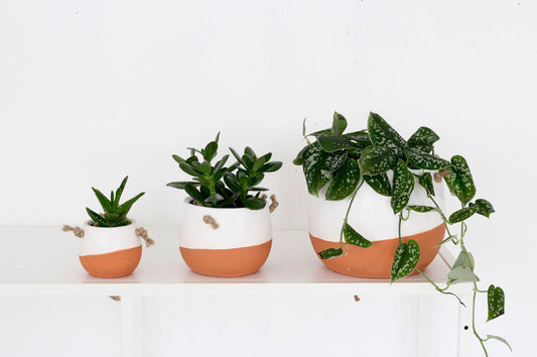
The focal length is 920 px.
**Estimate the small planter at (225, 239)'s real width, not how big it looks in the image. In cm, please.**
13.3cm

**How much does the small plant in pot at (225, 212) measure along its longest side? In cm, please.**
20.7cm

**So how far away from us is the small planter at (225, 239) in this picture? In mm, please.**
1321mm

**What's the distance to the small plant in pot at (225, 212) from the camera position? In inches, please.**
51.8in

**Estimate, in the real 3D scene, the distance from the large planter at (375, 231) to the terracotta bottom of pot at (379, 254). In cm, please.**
3.5cm

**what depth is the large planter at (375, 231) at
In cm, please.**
130.4cm

